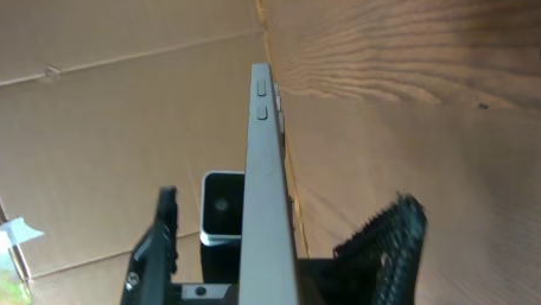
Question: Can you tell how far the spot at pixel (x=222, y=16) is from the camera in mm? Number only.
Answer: 782

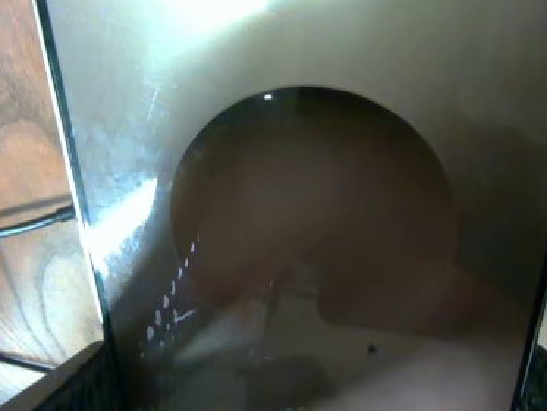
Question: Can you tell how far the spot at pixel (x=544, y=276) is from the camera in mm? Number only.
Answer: 78

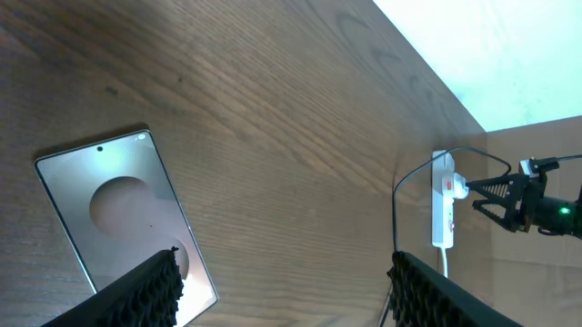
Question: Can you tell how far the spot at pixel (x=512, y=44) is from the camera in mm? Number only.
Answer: 599

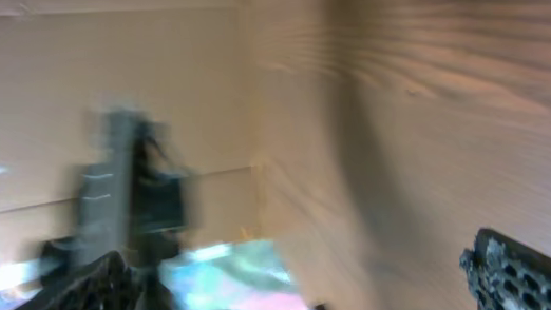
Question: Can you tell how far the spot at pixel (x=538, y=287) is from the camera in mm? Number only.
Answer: 69

